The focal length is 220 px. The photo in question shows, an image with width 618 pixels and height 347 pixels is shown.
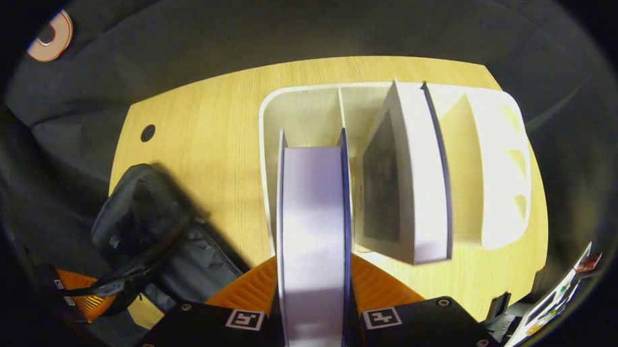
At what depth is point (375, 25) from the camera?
0.965 feet

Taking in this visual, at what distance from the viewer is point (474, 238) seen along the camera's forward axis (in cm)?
19.7

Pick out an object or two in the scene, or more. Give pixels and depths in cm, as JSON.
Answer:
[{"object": "bookshelf", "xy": [482, 178], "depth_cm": 19.0}]

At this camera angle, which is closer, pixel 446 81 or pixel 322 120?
pixel 322 120

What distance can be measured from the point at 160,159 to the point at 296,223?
0.454 m

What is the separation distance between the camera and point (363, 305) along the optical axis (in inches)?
3.12

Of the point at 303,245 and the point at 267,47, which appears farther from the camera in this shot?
the point at 267,47

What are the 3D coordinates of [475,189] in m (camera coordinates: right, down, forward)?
(0.203, 0.023, 0.204)

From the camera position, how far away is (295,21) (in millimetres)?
286

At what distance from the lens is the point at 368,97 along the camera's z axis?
0.221 metres

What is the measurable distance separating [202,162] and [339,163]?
357 millimetres

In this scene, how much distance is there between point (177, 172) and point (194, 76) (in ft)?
0.883

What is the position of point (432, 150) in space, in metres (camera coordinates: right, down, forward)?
(0.088, -0.018, 0.135)

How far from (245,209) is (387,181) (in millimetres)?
262

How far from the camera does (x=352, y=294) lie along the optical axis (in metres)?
0.094

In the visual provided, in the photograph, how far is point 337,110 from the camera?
0.816 feet

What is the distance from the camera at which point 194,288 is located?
291 millimetres

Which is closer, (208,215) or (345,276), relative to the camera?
(345,276)
